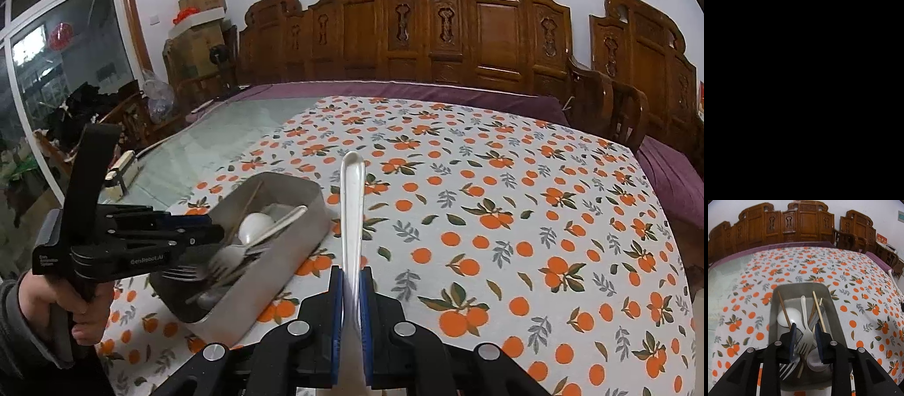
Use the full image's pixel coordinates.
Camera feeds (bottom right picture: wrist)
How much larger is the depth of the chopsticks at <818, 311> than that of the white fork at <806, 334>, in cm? 3.9cm
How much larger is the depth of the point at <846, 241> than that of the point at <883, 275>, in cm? 33.9cm
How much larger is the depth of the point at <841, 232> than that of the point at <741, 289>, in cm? 52.5cm
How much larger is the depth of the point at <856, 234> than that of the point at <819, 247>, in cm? 44.3cm
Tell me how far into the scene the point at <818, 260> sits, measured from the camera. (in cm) 42.0cm
